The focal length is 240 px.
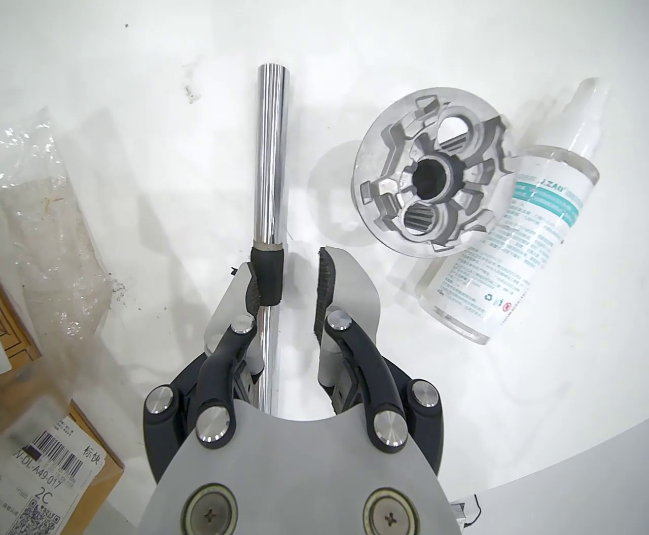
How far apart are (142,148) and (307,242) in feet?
0.35

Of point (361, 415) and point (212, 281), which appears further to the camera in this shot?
point (212, 281)

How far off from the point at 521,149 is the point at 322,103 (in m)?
0.12

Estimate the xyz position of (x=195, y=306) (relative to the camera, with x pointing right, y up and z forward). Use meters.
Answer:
(-0.075, -0.031, 0.158)

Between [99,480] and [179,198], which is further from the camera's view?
[99,480]

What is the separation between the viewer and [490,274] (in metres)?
0.11

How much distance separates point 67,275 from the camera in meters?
0.16

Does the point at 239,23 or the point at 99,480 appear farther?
the point at 99,480

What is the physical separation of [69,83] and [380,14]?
178mm

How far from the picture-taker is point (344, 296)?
98 mm

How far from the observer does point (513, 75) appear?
0.12 meters

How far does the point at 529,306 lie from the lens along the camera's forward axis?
14.9 centimetres

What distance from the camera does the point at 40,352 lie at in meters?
0.17

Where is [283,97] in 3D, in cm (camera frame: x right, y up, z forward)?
(-1.3, 8.1, 12.0)

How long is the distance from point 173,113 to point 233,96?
0.04 metres

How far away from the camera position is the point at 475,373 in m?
0.16

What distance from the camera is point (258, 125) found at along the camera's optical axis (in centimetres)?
12.4

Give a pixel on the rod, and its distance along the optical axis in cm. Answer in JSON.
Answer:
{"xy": [271, 152], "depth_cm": 12.5}
